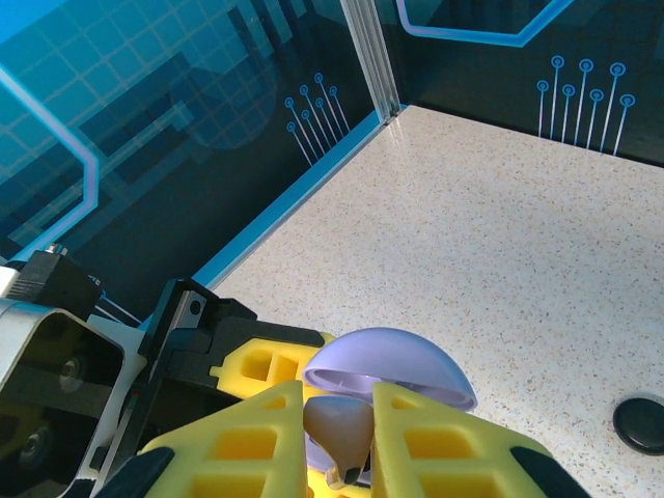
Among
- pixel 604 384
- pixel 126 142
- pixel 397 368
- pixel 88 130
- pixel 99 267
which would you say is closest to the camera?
pixel 397 368

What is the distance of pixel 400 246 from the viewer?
1.974 ft

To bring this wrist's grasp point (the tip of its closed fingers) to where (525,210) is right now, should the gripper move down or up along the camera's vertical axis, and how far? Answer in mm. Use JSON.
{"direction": "up", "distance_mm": 95}

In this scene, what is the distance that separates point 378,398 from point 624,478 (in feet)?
1.349

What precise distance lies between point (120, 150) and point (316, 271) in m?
0.330

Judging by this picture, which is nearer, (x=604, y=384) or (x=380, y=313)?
(x=604, y=384)

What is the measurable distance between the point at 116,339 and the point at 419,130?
2.302 feet

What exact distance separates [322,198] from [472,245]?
0.932 feet

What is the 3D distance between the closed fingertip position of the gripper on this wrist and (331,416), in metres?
0.012

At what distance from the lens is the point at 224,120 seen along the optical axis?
65.3cm

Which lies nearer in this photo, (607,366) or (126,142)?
(607,366)

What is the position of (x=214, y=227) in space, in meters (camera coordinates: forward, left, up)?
(0.724, 0.213, 0.045)

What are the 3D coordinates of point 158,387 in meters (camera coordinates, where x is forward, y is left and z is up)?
(0.140, 0.061, -0.047)

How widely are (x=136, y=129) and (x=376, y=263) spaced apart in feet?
1.289

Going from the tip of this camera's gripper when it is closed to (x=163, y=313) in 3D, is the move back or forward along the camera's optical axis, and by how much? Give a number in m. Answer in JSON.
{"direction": "forward", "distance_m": 0.069}

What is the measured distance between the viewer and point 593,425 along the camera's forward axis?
1.275ft

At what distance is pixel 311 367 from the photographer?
0.355ft

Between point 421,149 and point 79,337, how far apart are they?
67.8 centimetres

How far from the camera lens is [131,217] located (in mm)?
621

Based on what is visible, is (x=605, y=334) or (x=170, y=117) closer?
(x=605, y=334)

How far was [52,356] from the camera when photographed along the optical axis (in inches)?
3.89

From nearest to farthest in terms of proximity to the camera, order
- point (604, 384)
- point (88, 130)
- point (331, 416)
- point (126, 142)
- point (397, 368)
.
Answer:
1. point (331, 416)
2. point (397, 368)
3. point (604, 384)
4. point (88, 130)
5. point (126, 142)

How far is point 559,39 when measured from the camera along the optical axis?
1.692 feet

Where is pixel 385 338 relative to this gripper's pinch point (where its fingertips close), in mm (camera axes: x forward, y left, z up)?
(17, -13, 12)

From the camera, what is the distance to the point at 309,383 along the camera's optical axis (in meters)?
0.115

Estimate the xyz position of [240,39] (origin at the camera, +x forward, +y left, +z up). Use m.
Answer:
(0.613, 0.142, 0.324)

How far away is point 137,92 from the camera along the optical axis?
55.4 cm
